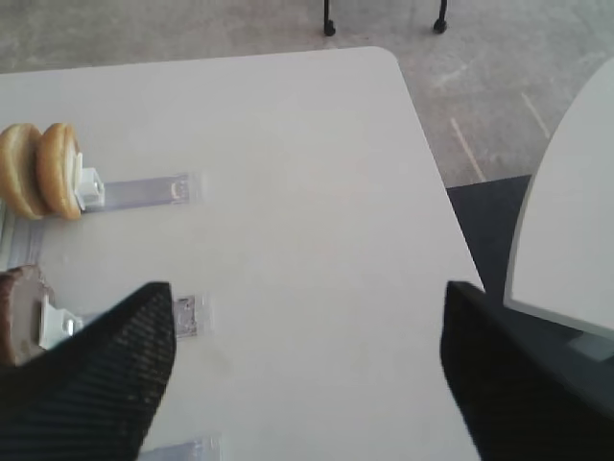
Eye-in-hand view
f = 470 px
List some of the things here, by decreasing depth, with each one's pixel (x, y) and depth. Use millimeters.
- white table: [561, 271]; 558 mm
- white table: [324, 239]; 502 mm

